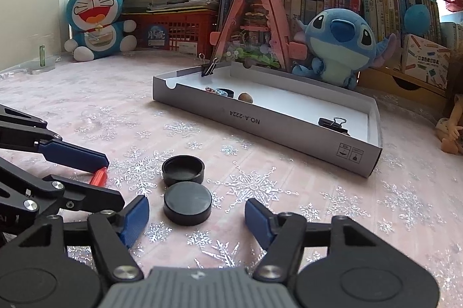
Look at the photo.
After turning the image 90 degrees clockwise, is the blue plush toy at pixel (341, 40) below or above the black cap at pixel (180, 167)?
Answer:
Below
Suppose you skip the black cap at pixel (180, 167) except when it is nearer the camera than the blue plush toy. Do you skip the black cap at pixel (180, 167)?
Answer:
No
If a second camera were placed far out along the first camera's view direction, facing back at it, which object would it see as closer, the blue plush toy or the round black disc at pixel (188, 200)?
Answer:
The blue plush toy
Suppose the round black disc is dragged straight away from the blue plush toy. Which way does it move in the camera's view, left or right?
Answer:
Left
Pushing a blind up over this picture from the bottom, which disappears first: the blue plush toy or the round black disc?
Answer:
The round black disc
